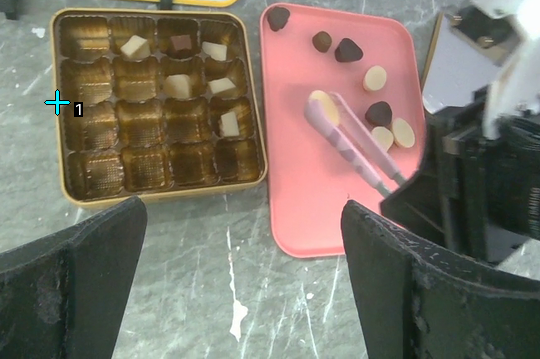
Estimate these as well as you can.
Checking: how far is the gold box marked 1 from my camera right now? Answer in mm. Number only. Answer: 303
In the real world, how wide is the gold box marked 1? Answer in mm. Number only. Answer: 184
